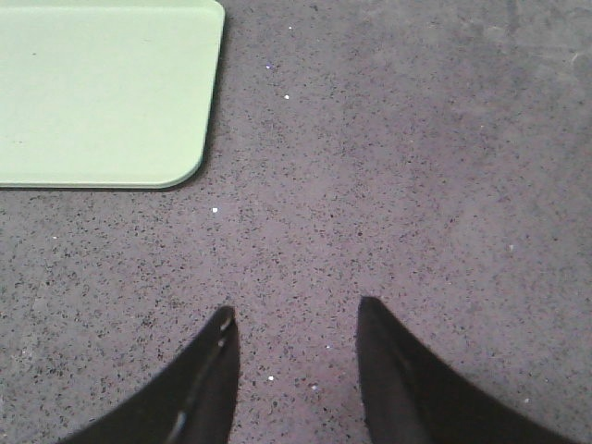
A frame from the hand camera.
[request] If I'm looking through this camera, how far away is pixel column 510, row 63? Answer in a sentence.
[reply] The distance between the lens and pixel column 510, row 63 is 46.4 cm.
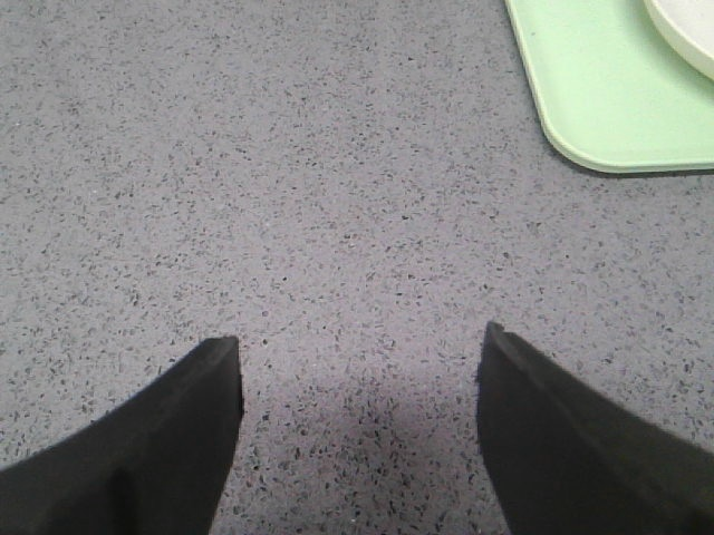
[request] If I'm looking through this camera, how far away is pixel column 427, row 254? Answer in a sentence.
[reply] The distance between the lens and pixel column 427, row 254 is 26.6 cm.
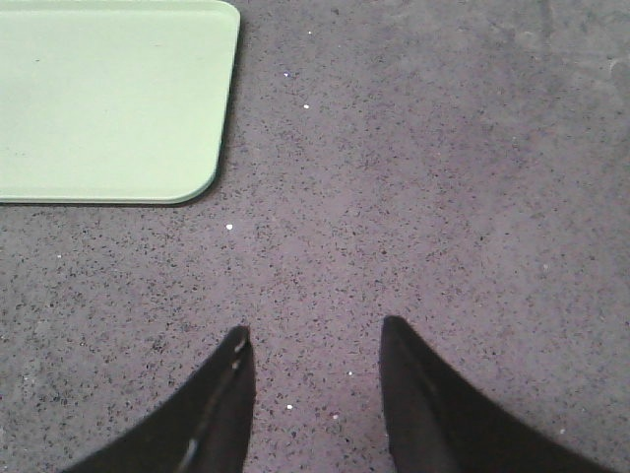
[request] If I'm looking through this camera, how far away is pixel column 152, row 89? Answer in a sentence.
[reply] The distance between the lens and pixel column 152, row 89 is 45.3 cm.
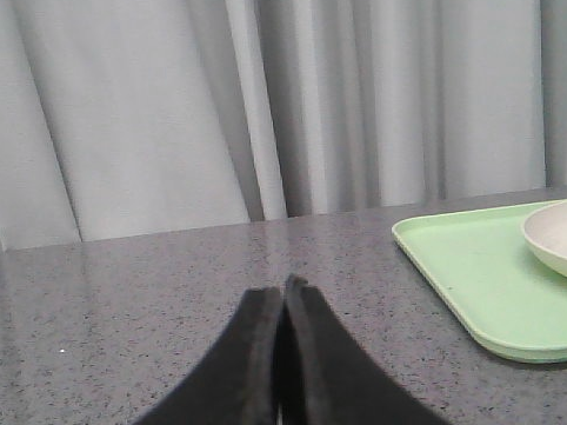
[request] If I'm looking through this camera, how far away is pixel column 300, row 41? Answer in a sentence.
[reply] The distance between the lens and pixel column 300, row 41 is 62.1 cm.
